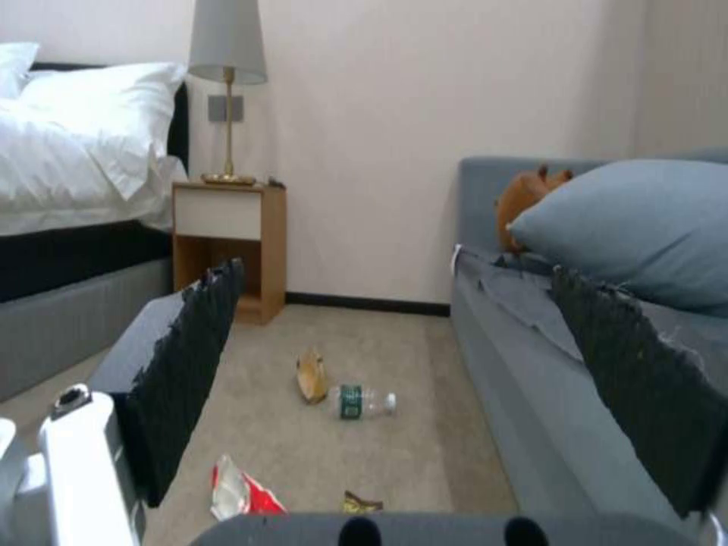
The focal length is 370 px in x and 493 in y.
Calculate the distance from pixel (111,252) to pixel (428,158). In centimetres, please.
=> ~133.4 centimetres
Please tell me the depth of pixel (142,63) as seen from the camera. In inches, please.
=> ~70.6 inches
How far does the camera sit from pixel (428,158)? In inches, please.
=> ~69.2 inches
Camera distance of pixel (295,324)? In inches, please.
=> ~63.1 inches
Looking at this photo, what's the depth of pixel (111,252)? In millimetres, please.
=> ~1297 millimetres
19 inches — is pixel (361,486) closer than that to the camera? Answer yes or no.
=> no
